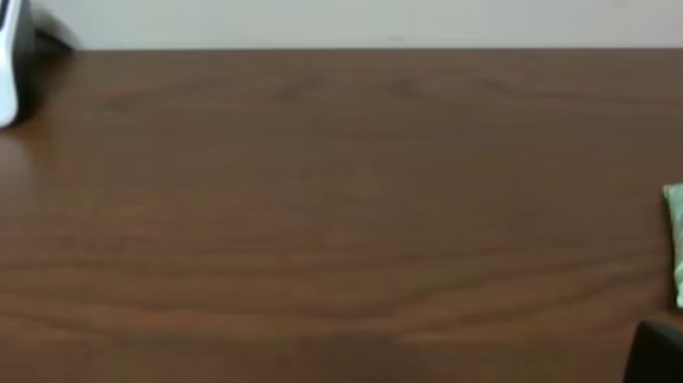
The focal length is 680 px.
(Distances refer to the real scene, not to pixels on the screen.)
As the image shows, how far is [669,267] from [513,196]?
0.093 m

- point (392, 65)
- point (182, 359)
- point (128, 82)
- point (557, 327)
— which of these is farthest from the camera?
point (392, 65)

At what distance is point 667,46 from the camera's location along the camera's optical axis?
62.3cm

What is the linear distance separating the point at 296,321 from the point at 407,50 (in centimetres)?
33.9

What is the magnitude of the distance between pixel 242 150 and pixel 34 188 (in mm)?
139

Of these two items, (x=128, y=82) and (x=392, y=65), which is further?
(x=392, y=65)

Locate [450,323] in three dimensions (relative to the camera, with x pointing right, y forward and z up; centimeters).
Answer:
(5.2, 34.2, -6.4)

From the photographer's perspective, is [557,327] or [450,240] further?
[450,240]

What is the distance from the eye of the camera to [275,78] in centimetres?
55.6

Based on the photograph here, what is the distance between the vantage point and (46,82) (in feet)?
1.746

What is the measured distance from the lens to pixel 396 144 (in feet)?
1.572

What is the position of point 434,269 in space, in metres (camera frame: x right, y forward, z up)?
(0.048, 0.373, -0.041)

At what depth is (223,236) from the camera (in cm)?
38.5

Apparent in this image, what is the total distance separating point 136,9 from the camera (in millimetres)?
546

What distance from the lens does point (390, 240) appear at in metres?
0.391

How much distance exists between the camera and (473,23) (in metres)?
0.589

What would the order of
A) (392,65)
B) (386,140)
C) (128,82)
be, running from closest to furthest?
(386,140) → (128,82) → (392,65)

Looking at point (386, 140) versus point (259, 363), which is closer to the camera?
point (259, 363)

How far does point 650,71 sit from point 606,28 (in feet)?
0.171

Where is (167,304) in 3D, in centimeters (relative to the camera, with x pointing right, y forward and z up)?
(-8.9, 33.9, -5.8)

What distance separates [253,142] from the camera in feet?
1.548

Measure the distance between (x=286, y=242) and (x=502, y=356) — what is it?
0.130 metres

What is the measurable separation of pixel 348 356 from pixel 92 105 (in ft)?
0.997
